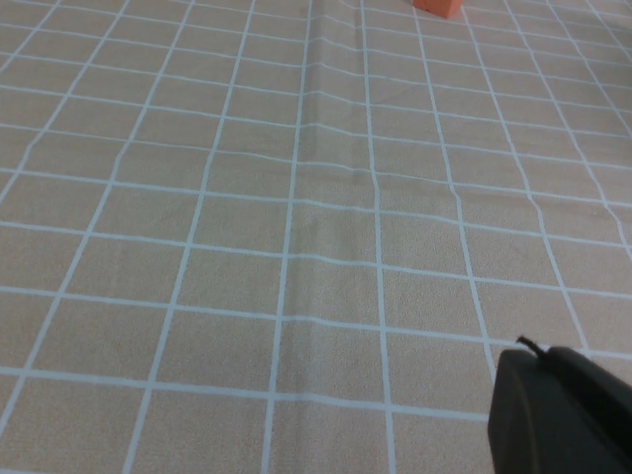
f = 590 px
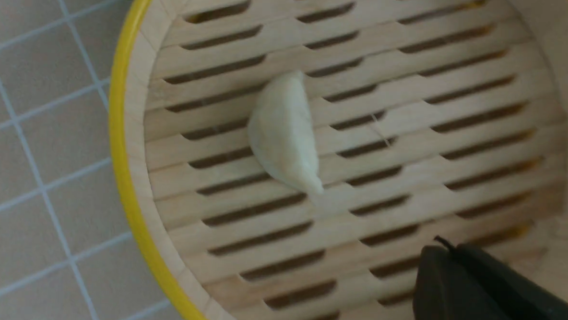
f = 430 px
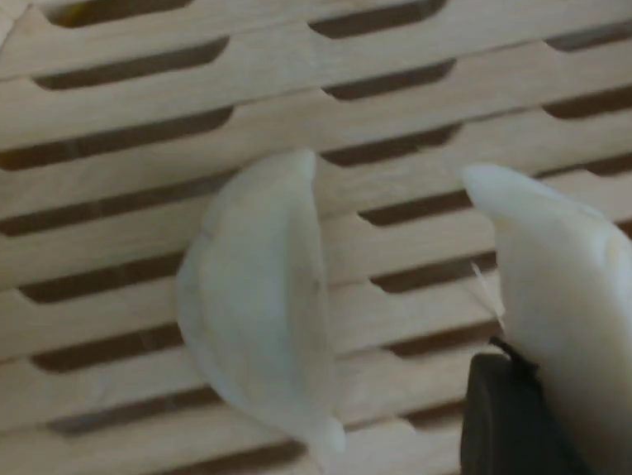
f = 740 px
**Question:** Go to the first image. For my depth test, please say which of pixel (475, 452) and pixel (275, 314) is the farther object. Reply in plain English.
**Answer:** Comparing pixel (475, 452) with pixel (275, 314), the object at greater depth is pixel (275, 314).

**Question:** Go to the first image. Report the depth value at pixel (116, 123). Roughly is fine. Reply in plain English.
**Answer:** In camera coordinates, pixel (116, 123) has a depth of 367 millimeters.

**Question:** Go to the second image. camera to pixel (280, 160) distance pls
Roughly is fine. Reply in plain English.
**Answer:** The distance between the lens and pixel (280, 160) is 187 millimeters.

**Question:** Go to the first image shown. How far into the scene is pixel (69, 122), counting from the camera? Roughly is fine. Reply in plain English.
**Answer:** The image puts pixel (69, 122) at a depth of 359 millimeters.

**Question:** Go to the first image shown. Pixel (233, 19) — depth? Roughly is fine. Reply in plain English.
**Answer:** The distance between the lens and pixel (233, 19) is 499 millimeters.

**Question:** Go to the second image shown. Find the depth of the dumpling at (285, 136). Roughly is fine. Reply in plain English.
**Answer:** The range from the camera to the dumpling at (285, 136) is 186 millimeters.

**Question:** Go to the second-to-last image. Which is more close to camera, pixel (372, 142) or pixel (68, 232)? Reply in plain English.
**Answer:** Of pixel (372, 142) and pixel (68, 232), the one in front from the camera's view is pixel (372, 142).

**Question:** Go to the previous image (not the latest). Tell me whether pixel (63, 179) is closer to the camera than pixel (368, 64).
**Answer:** no

